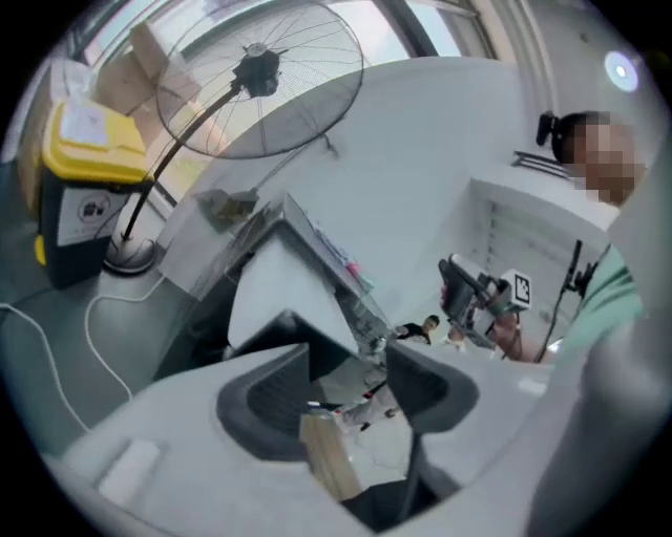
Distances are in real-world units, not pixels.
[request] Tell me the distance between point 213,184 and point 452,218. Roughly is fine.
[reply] 190 centimetres
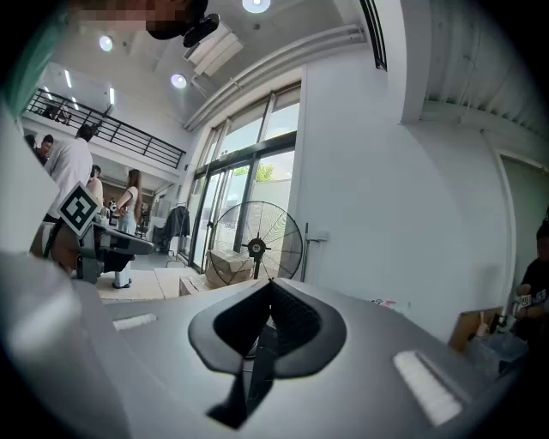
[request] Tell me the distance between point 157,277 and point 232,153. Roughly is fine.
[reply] 280 centimetres
